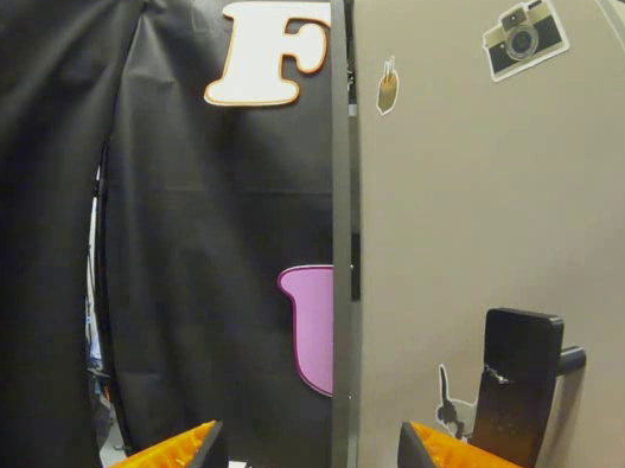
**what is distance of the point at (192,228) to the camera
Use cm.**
66.0

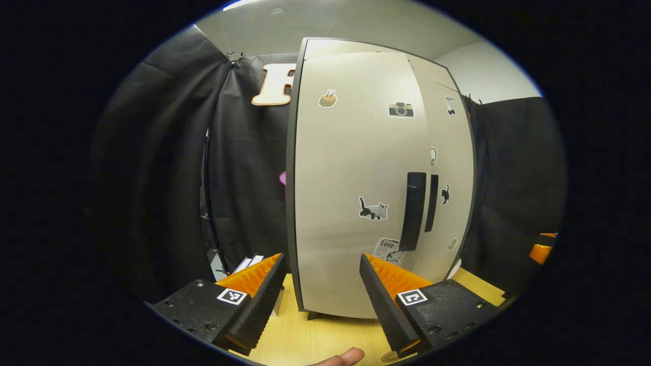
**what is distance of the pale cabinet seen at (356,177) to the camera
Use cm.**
28.2

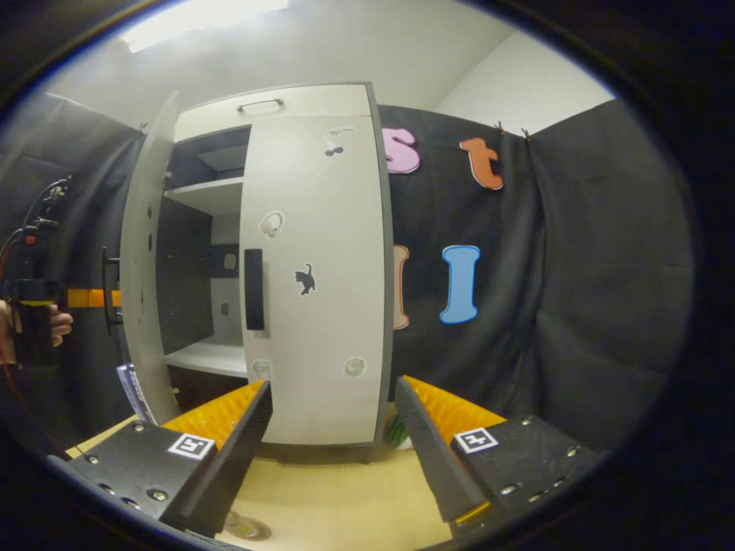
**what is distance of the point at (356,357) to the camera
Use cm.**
41.9

